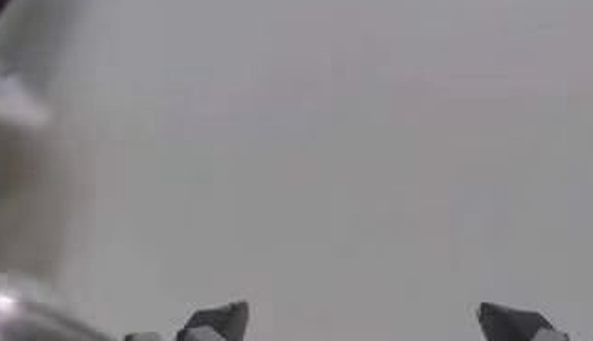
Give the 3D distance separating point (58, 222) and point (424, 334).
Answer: 25.0 inches.
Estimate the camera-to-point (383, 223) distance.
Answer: 20.0 inches.
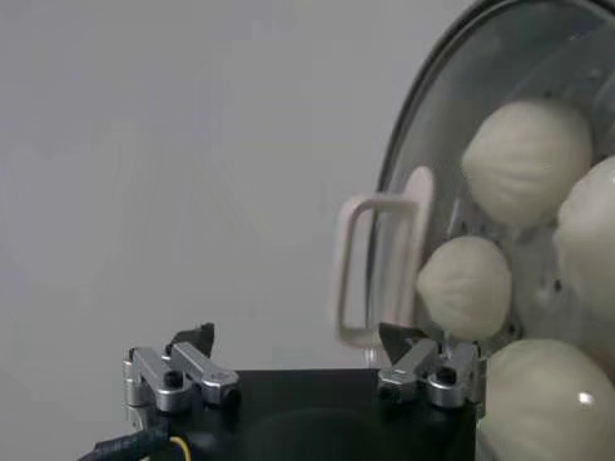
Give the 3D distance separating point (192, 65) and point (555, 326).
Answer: 18.7 inches.
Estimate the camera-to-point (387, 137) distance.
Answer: 21.9 inches.
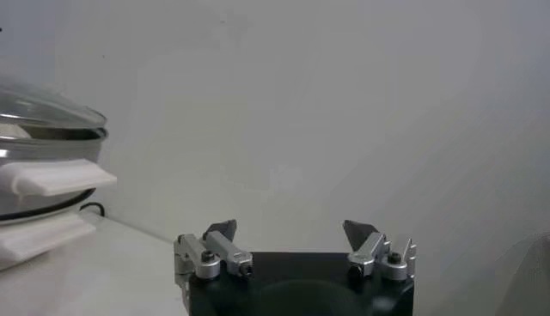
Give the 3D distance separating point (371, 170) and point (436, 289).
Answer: 10.6 inches.
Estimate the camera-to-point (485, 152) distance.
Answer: 20.1 inches.
